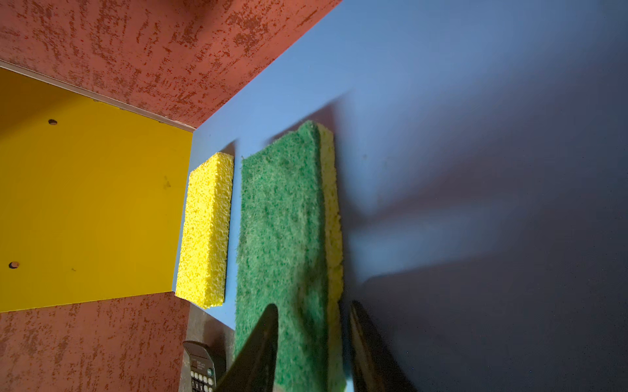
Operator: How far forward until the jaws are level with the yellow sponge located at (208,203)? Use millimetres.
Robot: 109
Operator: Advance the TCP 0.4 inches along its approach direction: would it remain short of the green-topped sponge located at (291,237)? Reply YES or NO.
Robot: YES.
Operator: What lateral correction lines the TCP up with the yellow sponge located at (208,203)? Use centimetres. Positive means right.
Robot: -9
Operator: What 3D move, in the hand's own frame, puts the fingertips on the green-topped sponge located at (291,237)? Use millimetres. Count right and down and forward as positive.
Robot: (-8, -20, 24)
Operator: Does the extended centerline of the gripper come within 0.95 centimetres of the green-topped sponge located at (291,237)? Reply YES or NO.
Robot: NO.
